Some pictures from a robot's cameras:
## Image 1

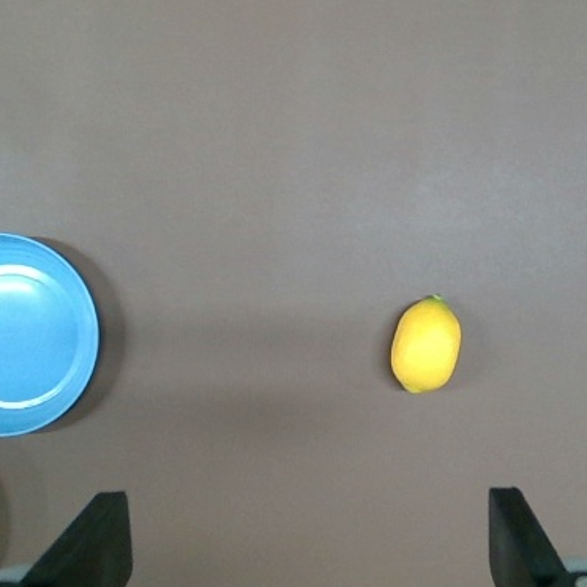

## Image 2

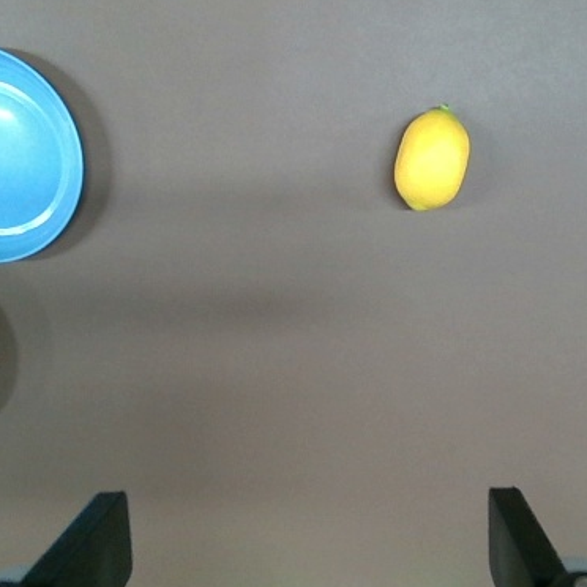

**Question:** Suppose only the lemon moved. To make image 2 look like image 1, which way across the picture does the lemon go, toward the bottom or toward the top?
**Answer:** toward the bottom

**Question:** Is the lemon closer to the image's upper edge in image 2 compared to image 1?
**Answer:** yes

